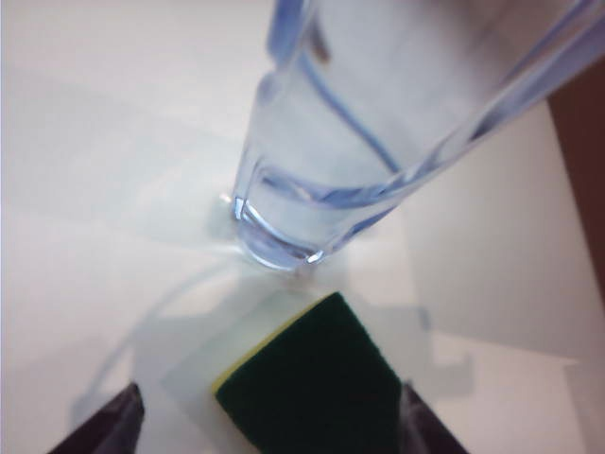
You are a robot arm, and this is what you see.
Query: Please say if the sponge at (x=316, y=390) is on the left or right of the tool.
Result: Confirmed: right.
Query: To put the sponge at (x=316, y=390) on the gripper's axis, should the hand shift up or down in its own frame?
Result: Move down.
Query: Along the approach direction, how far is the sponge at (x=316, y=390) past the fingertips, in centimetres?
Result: About 5.9 centimetres, forward only.
